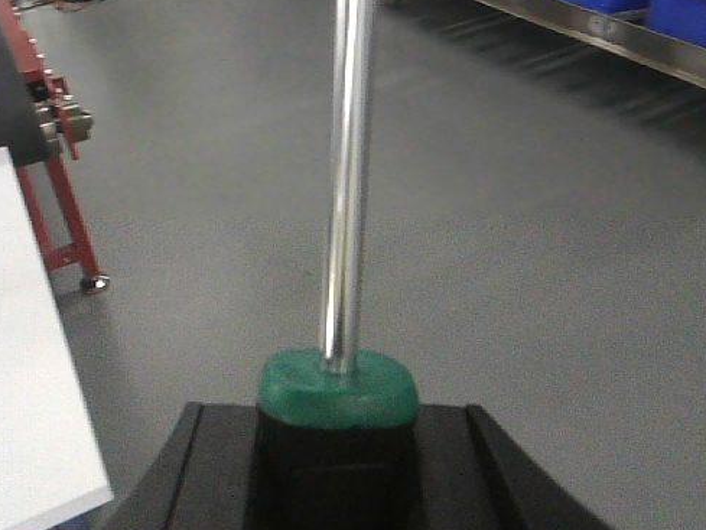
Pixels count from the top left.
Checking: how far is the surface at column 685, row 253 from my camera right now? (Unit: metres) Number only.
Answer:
1.96
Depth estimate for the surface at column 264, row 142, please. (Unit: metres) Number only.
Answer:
2.62
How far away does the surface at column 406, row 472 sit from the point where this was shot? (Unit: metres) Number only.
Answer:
0.10
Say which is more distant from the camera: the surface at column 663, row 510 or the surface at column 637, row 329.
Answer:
surface at column 637, row 329
